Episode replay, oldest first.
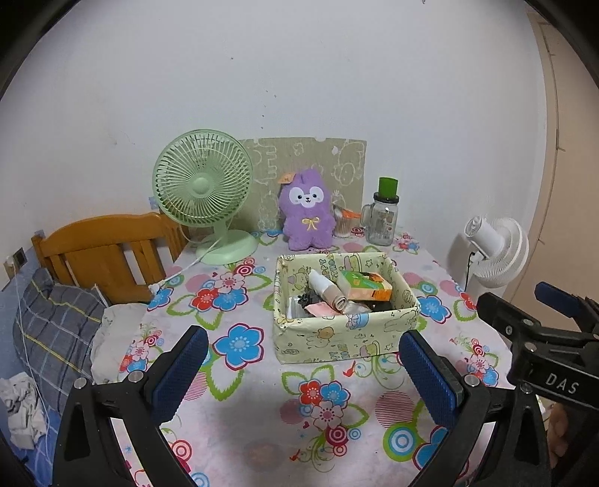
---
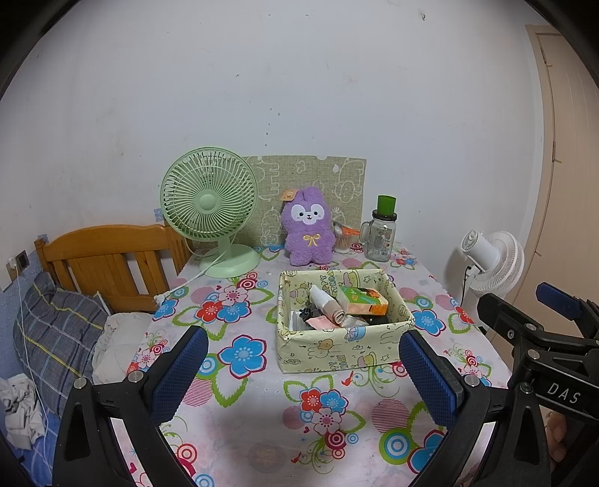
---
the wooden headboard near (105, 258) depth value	25.5 in
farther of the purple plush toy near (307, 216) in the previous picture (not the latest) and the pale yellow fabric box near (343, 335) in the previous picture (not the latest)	The purple plush toy
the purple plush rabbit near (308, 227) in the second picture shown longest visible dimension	8.7 in
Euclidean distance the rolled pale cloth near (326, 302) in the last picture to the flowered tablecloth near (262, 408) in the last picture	7.6 in
